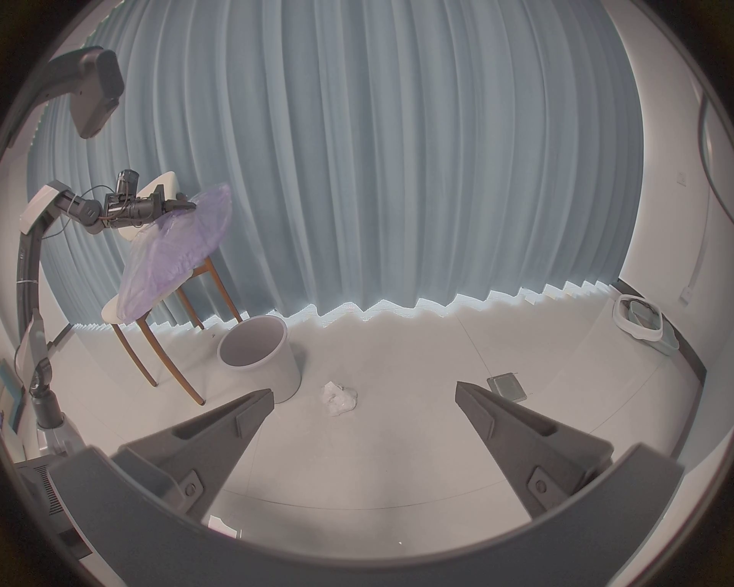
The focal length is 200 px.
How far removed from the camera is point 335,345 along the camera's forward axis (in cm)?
81.6

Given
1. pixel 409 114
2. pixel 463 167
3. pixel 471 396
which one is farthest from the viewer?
pixel 463 167

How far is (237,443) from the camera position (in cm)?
6.1

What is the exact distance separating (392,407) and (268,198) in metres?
0.872

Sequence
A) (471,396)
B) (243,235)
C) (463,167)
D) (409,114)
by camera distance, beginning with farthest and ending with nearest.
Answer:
(243,235)
(463,167)
(409,114)
(471,396)

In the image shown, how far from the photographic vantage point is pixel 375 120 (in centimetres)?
56.0

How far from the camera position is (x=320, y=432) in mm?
512

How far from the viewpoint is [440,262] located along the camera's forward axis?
842mm

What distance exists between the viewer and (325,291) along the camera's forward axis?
2.991 ft

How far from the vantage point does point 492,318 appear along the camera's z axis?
863 mm

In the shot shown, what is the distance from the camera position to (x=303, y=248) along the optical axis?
758mm

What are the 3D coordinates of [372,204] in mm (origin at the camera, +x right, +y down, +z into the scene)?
(26, -348, 727)

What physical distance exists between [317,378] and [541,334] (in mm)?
1017

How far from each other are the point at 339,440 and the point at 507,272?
105.5 centimetres

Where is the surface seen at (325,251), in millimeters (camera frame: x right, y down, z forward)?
(-174, -184, 831)

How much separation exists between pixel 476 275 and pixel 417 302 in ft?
1.076

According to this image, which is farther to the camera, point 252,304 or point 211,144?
point 252,304

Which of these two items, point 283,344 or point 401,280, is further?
point 401,280

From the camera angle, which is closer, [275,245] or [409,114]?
[409,114]

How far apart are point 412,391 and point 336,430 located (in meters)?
0.273

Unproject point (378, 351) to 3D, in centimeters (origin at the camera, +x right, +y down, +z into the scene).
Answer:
(5.0, 22.7, 77.5)

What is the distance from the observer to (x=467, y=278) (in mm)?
908

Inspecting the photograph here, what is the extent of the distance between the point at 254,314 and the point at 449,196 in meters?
1.058
